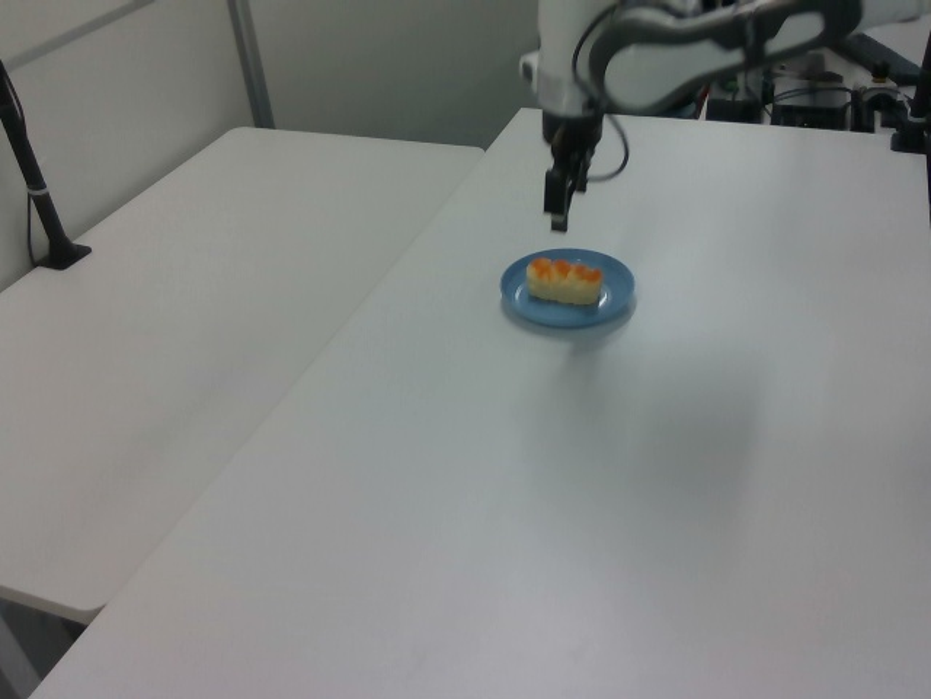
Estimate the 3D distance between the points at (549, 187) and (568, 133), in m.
0.07
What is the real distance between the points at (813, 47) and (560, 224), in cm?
38.3
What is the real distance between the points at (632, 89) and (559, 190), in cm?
20.9
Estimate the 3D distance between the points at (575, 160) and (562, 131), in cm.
5.4
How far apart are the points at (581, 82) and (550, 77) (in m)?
0.04
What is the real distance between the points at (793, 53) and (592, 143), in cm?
28.1
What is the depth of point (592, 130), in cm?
106.7
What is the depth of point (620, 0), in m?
0.95
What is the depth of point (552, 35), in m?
0.98
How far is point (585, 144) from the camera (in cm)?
107.7
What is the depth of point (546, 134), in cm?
108.8
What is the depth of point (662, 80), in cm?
88.5
